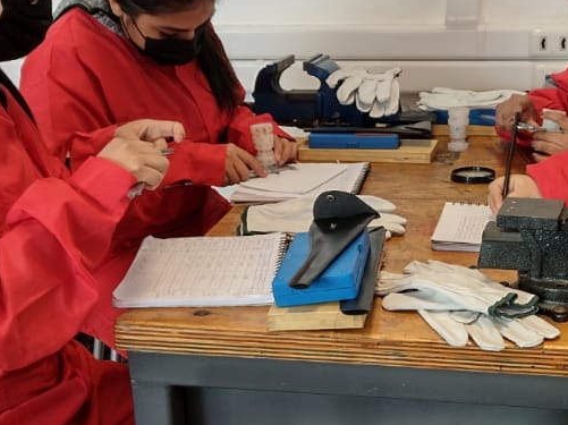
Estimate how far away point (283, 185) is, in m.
1.922
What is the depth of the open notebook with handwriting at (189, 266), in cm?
141.1
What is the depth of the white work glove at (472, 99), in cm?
246.3
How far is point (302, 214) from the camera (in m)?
1.704
